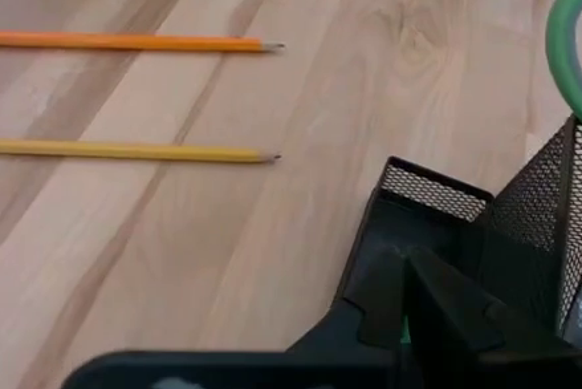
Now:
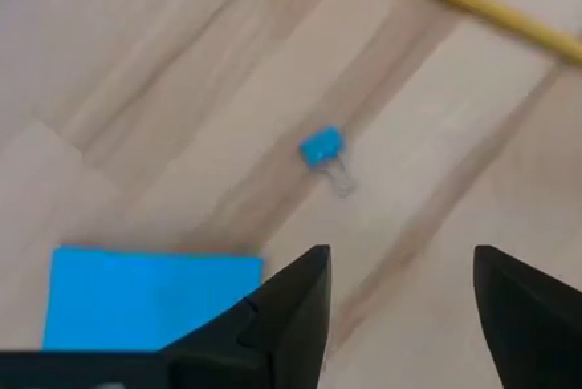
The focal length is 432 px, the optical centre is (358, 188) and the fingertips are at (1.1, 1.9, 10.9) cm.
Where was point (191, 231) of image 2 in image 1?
out of view
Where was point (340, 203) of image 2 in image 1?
out of view
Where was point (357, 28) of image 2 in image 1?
out of view
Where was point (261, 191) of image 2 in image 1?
out of view
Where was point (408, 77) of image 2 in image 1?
[13, 227]
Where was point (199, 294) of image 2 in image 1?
out of view
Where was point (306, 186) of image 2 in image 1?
out of view
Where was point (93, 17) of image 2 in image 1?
out of view
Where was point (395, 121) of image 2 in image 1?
[5, 268]
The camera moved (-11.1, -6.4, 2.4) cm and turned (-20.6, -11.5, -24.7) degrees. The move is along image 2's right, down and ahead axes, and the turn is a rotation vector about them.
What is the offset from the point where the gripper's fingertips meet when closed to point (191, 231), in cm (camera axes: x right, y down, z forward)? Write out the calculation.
In image 1: out of view, so can't triangulate
Depth by eye ≈ 15.7 cm
Right of the camera = (x − centre x) × depth ÷ focal length = (191 − 358) × 15.7 ÷ 432 = -6.1 cm
Down from the camera = (y − centre y) × depth ÷ focal length = (231 − 188) × 15.7 ÷ 432 = 1.6 cm
Offset = (right, down, depth) − fingertips = (-6.1, 1.6, 15.7) − (1.1, 1.9, 10.9) = (-7.2, -0.3, 4.8) cm
Between the fingers? no
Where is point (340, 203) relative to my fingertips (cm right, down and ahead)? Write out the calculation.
In image 1: out of view, so can't triangulate
Depth by eye ≈ 16.5 cm
Right of the camera = (x − centre x) × depth ÷ focal length = (340 − 358) × 16.5 ÷ 432 = -0.7 cm
Down from the camera = (y − centre y) × depth ÷ focal length = (203 − 188) × 16.5 ÷ 432 = 0.6 cm
Offset = (right, down, depth) − fingertips = (-0.7, 0.6, 16.5) − (1.1, 1.9, 10.9) = (-1.8, -1.3, 5.6) cm
Between the fingers? no
